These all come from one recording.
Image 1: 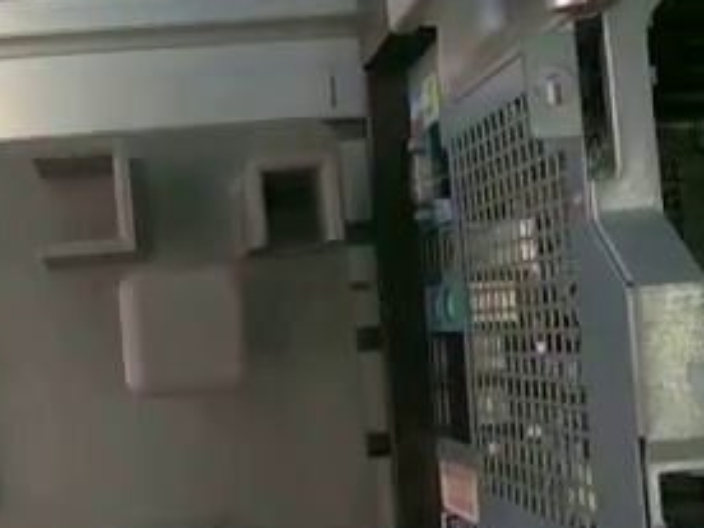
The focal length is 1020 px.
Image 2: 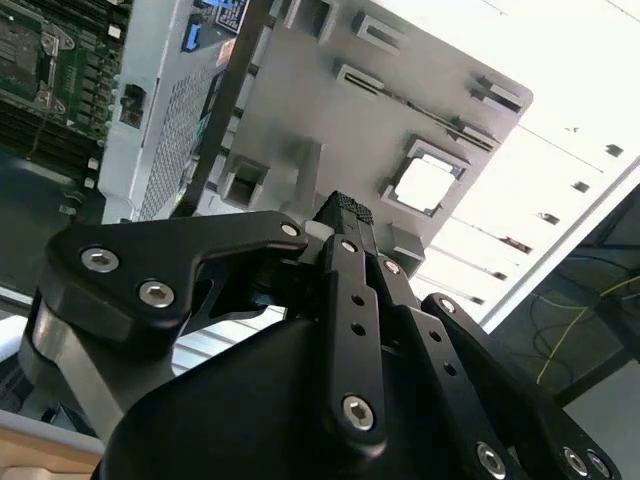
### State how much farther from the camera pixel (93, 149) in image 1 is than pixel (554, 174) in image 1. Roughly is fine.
7 cm

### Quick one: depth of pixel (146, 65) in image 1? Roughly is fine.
37 cm

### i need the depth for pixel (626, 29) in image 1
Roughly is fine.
24 cm

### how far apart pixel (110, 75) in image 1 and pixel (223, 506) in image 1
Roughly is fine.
16 cm

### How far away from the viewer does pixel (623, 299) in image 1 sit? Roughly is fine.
22 cm

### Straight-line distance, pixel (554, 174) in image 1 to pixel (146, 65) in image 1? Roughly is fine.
18 cm

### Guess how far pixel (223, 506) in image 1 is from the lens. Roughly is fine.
36 cm

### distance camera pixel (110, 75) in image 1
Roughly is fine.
37 cm

